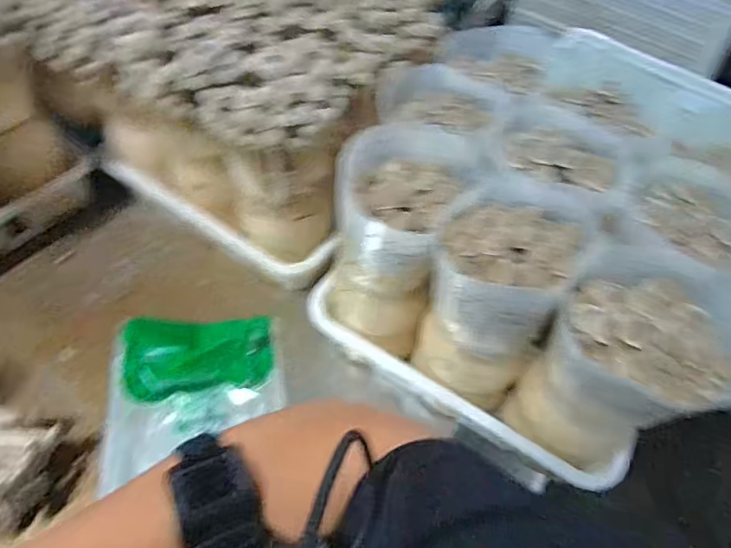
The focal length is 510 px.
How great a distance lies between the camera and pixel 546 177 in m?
0.55

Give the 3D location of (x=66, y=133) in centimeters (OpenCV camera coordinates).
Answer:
(-47.3, -22.3, 83.1)

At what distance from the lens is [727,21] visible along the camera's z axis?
4.175 feet

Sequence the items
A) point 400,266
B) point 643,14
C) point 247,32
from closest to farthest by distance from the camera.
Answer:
point 400,266 → point 247,32 → point 643,14

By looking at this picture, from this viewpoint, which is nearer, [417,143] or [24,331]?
[417,143]

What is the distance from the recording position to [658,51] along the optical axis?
4.624ft

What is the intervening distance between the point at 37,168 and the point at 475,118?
0.69m

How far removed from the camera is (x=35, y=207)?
0.85m

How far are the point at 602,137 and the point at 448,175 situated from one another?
20.6 cm

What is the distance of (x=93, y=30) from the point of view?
26.87 inches

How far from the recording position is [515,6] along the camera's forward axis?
1540mm

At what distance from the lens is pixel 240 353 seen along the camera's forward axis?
73.1cm

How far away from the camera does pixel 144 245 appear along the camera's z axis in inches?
34.59

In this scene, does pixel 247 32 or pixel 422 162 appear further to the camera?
pixel 247 32

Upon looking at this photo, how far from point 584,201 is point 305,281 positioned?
41.0 centimetres

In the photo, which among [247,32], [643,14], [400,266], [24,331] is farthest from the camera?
[643,14]

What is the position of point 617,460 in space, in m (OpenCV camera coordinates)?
(0.301, 0.222, 0.593)

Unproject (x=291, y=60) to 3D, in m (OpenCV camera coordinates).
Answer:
(-0.087, -0.255, 0.610)

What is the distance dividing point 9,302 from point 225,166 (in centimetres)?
41.4

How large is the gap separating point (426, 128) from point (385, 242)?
0.18 m

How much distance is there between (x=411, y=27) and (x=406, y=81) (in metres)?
0.14

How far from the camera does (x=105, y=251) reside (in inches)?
34.39
